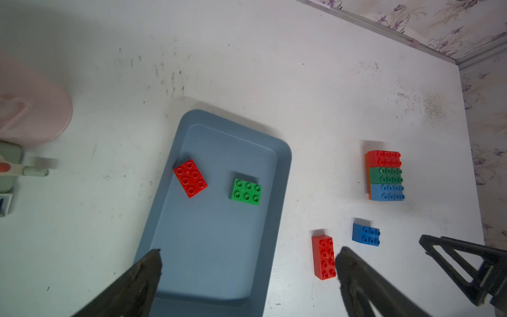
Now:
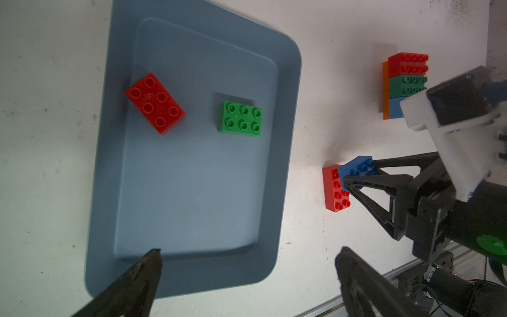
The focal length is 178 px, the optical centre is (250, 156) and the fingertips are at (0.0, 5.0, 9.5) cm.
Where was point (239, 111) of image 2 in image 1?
[245, 187]
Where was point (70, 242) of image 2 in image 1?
[113, 269]
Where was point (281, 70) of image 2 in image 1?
[279, 158]
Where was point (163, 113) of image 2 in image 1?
[194, 185]
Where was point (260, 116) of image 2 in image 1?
[260, 191]
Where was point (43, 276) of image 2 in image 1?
[89, 293]
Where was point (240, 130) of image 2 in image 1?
[244, 200]
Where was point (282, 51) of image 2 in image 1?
[278, 146]
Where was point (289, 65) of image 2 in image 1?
[283, 156]
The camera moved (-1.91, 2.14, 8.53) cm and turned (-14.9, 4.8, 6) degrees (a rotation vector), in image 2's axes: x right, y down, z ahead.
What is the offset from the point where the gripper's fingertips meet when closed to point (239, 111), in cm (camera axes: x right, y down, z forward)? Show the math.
Match in image 1: (245, 187)
Lens distortion: small, but non-square pixels can throw off triangulation
Estimated depth ≈ 20.7 cm
Right of the camera ≈ -1.3 cm
Down from the camera ≈ -4.8 cm
From the fingertips = (right, down, depth) − fingertips = (-1.3, -4.8, 20.7) − (0.0, 5.0, 9.5) = (-1.3, -9.8, 11.2) cm
Is that point where the fingertips would close? no
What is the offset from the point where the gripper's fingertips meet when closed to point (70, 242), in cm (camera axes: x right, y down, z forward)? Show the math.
Match in image 1: (113, 269)
Lens distortion: small
Corrected for the turn = (113, 269) rotated by (14.9, -4.8, -6) degrees = (118, 230)
Disparity in x = 118 − 70 = 48 px
Pixels from centre = 118 − 250 = -132 px
Depth = (focal length × move right − pixels from centre × move ahead) / disparity = (178 × (-1.91) − (-132) × 8.53) / 48 = (-339.98 − (-1125.96)) / 48 = 785.98 / 48 = 16.4 cm
Right of the camera ≈ -16.7 cm
Down from the camera ≈ 7.5 cm
From the fingertips = (right, down, depth) − fingertips = (-16.7, 7.5, 16.4) − (0.0, 5.0, 9.5) = (-16.7, 2.5, 6.9) cm
Is that point where the fingertips would close? no
